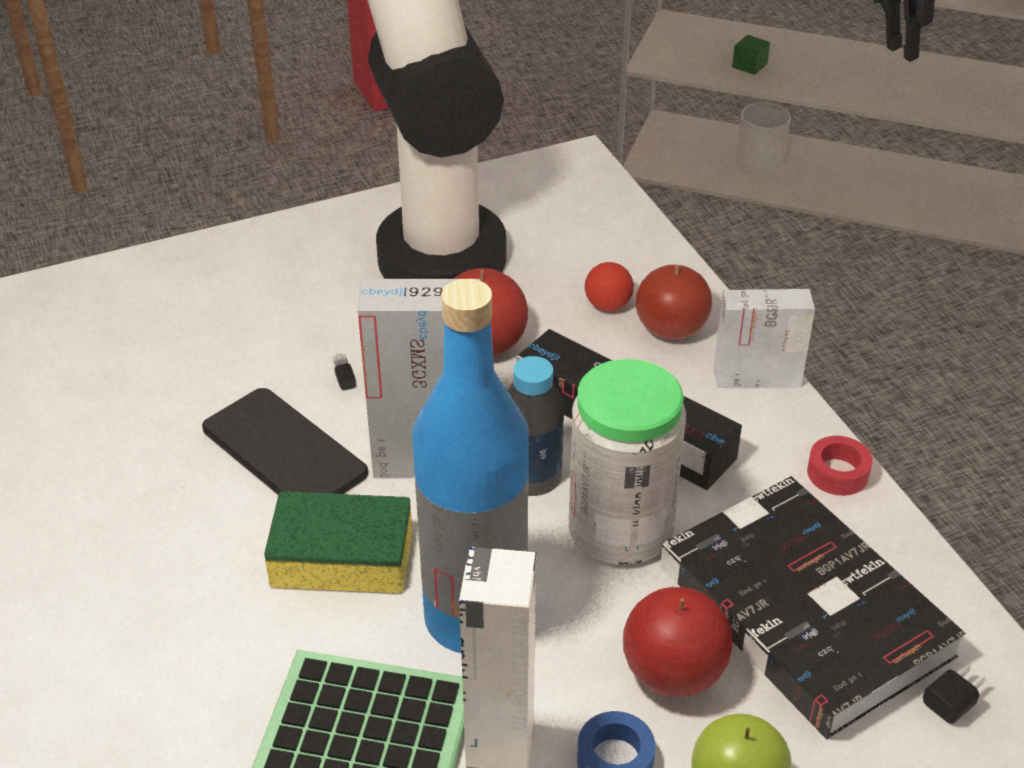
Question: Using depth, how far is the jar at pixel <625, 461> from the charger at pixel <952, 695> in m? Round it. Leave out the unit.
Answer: 0.3

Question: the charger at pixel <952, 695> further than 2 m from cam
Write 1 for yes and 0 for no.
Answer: 0

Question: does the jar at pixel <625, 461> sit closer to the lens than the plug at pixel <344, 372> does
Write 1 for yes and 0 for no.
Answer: 1

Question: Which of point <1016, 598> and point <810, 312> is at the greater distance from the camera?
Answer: point <1016, 598>

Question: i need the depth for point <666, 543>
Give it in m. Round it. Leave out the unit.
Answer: 1.1

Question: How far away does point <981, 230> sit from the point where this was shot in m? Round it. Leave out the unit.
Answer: 2.6

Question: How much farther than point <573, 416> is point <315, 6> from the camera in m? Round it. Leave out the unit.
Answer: 2.2

